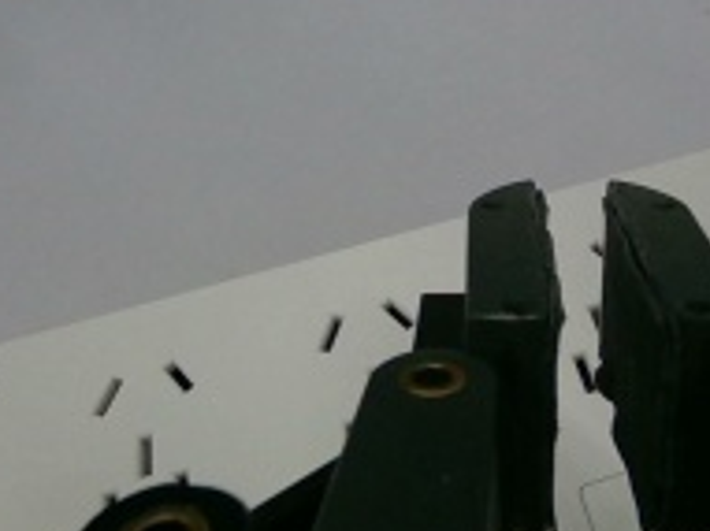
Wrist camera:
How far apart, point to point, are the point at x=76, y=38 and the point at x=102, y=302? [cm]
Roughly 10.5 cm in a straight line.
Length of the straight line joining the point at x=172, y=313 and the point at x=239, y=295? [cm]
Estimated: 1.4 cm.
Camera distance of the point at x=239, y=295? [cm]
Estimated at 17.3 cm.
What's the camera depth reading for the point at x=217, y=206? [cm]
About 22.0 cm from the camera.
